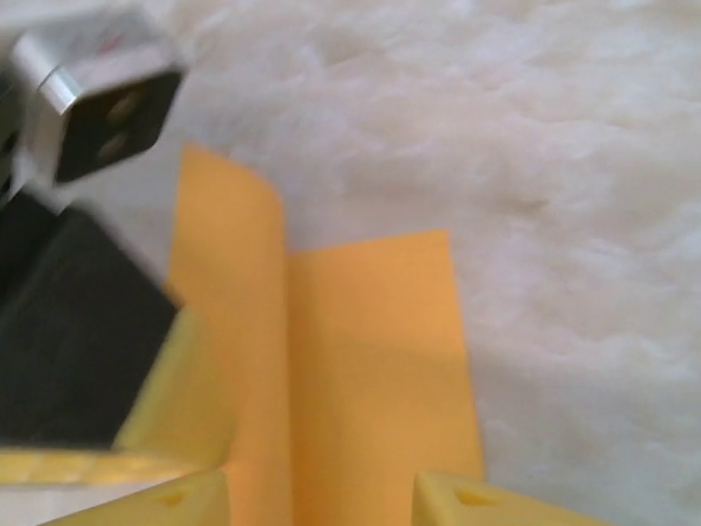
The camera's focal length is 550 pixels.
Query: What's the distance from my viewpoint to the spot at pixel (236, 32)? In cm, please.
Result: 33.2 cm
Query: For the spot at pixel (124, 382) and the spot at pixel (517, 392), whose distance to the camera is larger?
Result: The spot at pixel (517, 392)
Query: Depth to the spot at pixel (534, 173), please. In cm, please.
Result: 23.2 cm
